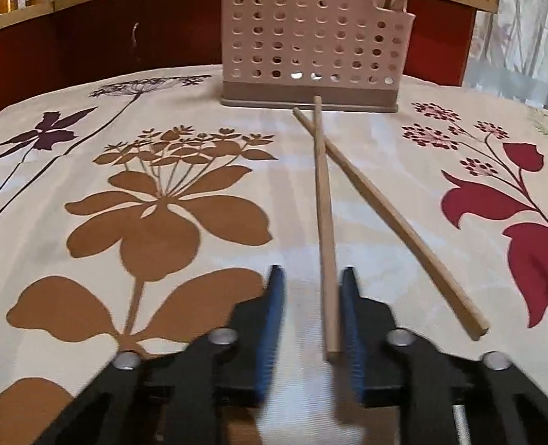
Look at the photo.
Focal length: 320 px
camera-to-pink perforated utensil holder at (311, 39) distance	25.0 centimeters
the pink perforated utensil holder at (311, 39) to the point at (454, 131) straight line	16.7 centimeters
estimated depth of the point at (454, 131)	27.1 centimeters
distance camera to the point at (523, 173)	21.3 centimeters
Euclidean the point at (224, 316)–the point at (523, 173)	26.5 centimeters
